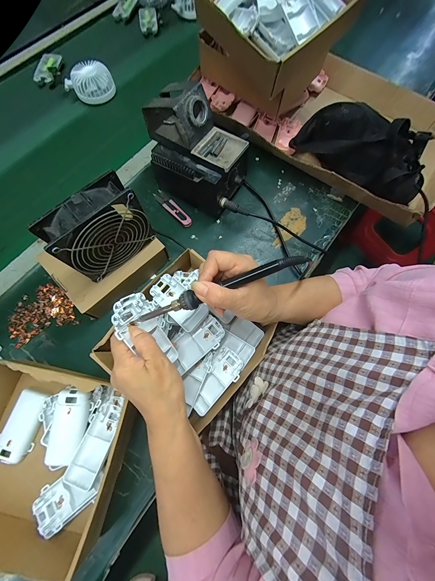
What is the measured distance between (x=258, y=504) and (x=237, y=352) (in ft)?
0.59

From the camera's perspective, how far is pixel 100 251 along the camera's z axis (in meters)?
0.32

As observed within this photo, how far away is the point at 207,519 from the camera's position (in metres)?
0.26

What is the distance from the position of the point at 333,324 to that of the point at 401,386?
0.10 meters

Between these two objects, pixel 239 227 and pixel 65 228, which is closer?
pixel 65 228

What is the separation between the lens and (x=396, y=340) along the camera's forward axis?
21.5 cm

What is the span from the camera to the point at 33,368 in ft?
1.02

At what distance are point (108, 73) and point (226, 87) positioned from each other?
277 millimetres

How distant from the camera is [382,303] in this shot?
0.25 metres

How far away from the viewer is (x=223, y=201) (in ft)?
1.43

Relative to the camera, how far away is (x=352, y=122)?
41.5 cm

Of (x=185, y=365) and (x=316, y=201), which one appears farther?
(x=316, y=201)

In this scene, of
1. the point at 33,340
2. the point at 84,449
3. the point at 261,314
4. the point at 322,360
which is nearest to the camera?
the point at 322,360

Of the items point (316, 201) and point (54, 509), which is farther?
point (316, 201)

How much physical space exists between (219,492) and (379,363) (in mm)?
241

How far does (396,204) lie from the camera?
43.2 cm

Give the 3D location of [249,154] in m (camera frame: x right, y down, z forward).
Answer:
(0.070, -0.292, 0.509)

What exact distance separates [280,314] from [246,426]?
142 mm

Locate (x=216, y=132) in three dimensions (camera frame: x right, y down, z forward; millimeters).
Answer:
(-2, -268, 402)

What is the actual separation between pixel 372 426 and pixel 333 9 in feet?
2.10

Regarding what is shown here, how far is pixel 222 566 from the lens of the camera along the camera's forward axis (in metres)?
0.24

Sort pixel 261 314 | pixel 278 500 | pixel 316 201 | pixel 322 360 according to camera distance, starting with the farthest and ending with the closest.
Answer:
pixel 316 201
pixel 261 314
pixel 322 360
pixel 278 500

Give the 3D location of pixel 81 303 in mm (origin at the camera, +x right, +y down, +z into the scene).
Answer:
(-206, 19, 359)
